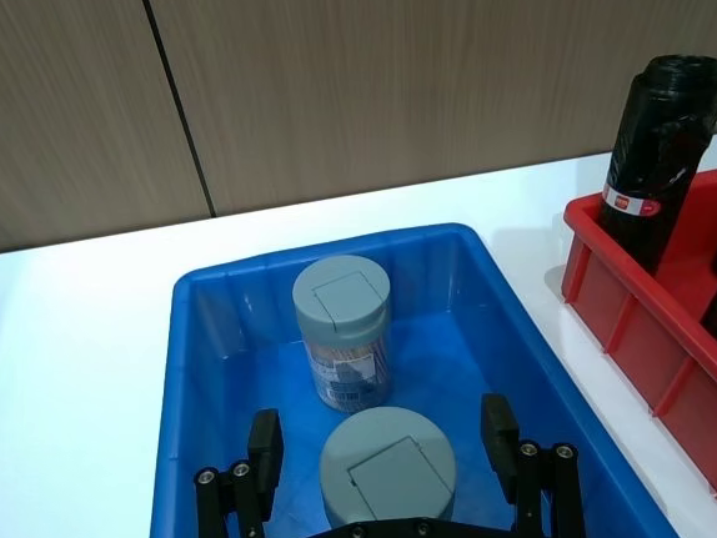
Query: distance from camera to the point at column 306, row 282 (cm)?
Result: 24.0 cm
Query: Which of the jar @ column 386, row 466 or the point at column 116, row 415 is the shorter distance from the camera?
Result: The jar @ column 386, row 466
Query: How far from the camera would you say the point at column 330, row 373 is (cm)?
Result: 24.7 cm
Query: From the camera, how far is the point at column 126, row 105 (cm)?
Result: 36.4 cm
Query: How much distance separates the camera from the point at column 636, row 132 (cm)?
Result: 24.3 cm
Query: Report the depth value at the point at column 548, row 383. In cm, please.
Result: 21.2 cm
Query: How much distance separates the camera from the point at column 497, row 466 (cm)?
Result: 15.8 cm
Query: What's the 3D distance the jar @ column 386, row 466 to the point at column 306, row 282 (cm)?
Result: 10.1 cm
